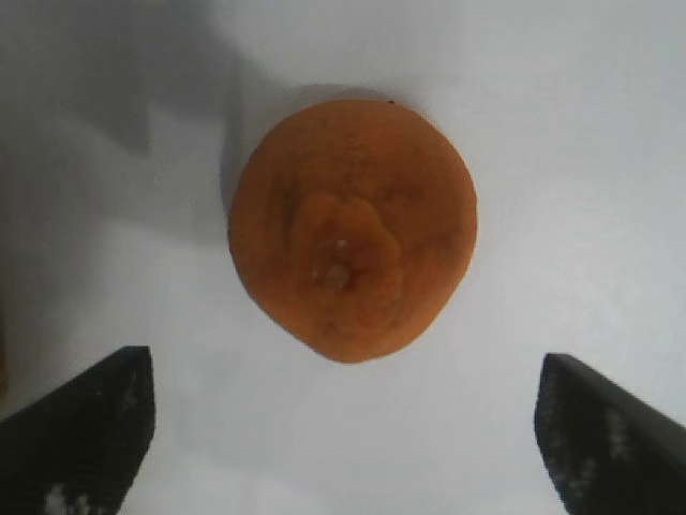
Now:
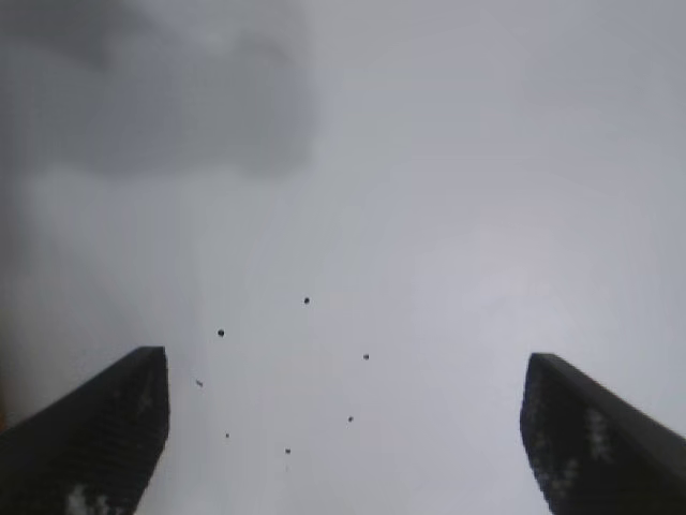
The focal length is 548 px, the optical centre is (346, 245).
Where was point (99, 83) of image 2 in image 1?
out of view
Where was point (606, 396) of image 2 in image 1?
on the gripper
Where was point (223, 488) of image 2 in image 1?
[267, 348]
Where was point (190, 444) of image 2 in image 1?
[226, 286]
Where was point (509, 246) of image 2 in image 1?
out of view
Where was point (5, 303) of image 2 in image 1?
out of view
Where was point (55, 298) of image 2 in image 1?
[55, 72]
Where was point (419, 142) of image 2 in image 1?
out of view
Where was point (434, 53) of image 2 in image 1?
out of view
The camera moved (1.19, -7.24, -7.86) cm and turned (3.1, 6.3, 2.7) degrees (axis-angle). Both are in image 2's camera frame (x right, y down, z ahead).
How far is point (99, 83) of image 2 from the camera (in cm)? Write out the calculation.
Same point in image 1: out of view, so can't triangulate
Estimated depth ≈ 25.4 cm
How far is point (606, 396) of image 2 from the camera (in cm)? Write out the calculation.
Same point in image 1: it moves with the camera, so can't triangulate
Estimated depth ≈ 9.9 cm
